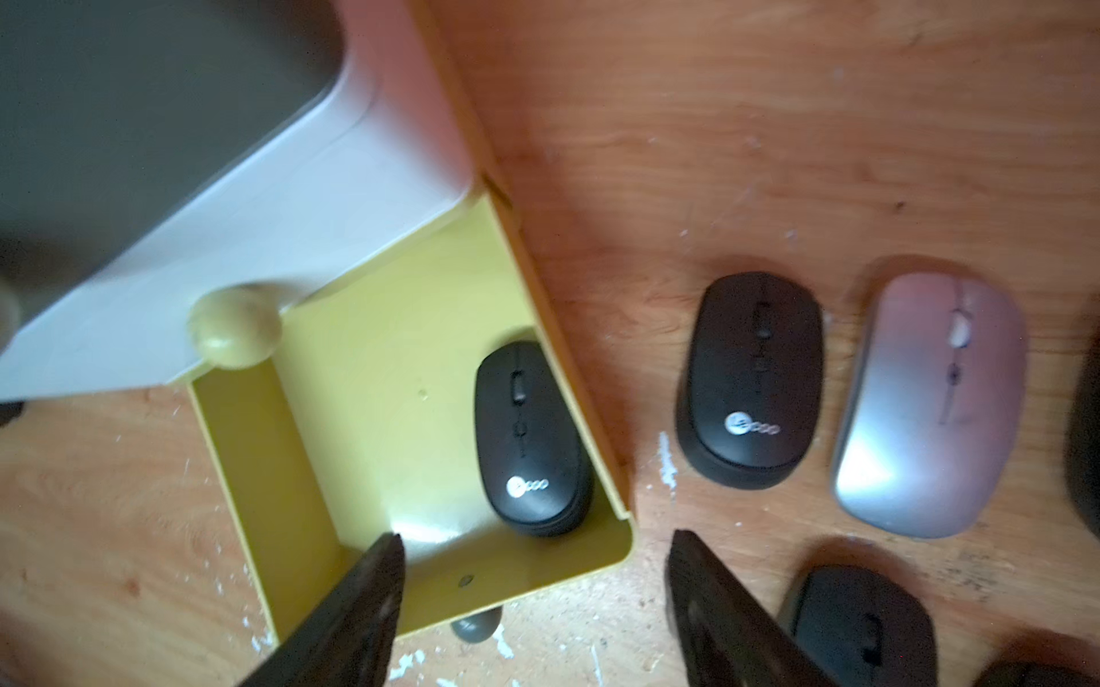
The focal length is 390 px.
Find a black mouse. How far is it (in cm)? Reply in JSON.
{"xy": [751, 380], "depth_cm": 17.6}
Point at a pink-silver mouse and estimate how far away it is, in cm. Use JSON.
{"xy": [932, 405], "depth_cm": 16.2}
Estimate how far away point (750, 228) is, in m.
0.200
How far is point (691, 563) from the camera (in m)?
0.082
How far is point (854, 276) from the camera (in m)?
0.189
